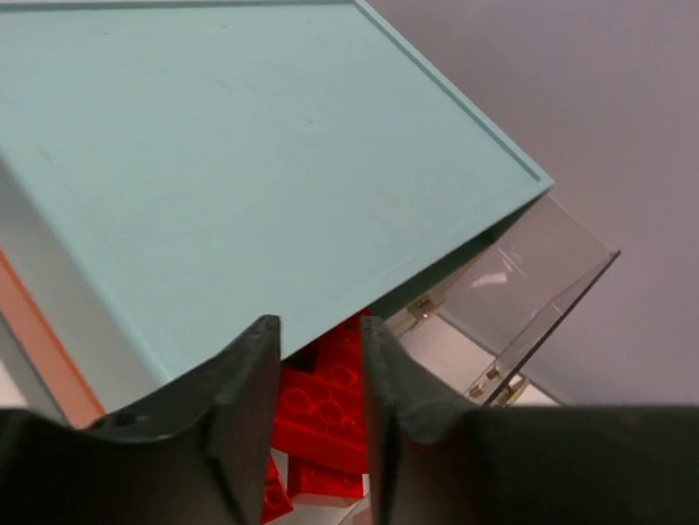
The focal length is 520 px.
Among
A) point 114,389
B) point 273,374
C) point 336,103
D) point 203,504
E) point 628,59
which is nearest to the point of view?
point 203,504

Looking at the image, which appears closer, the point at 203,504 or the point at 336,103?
the point at 203,504

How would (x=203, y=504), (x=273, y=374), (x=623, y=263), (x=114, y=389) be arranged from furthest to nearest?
(x=623, y=263)
(x=114, y=389)
(x=273, y=374)
(x=203, y=504)

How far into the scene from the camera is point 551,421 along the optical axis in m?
0.034

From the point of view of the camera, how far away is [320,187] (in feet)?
0.906

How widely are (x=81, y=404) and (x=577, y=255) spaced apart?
14.93 inches

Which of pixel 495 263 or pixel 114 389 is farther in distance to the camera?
pixel 495 263

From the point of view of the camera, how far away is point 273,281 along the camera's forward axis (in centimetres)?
22.2

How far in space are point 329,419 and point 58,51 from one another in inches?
8.70

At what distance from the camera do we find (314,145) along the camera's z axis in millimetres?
297

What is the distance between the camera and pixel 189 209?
226 mm

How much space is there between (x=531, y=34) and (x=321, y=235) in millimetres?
326

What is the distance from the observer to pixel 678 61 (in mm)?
424

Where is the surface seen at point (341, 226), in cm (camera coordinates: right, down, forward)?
(-0.4, -1.8, 26.4)

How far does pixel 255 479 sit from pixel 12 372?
337 mm

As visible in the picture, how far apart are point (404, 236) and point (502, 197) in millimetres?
105

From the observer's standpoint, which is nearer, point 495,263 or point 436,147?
point 436,147

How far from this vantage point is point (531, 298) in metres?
0.567

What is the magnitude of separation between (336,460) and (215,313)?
0.089 metres

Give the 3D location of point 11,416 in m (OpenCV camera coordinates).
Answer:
(-0.024, 0.011, 0.036)

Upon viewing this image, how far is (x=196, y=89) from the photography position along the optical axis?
280 millimetres

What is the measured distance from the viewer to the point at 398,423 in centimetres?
7.2

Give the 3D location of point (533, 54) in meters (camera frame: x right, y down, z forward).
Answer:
(0.165, -0.187, 0.465)
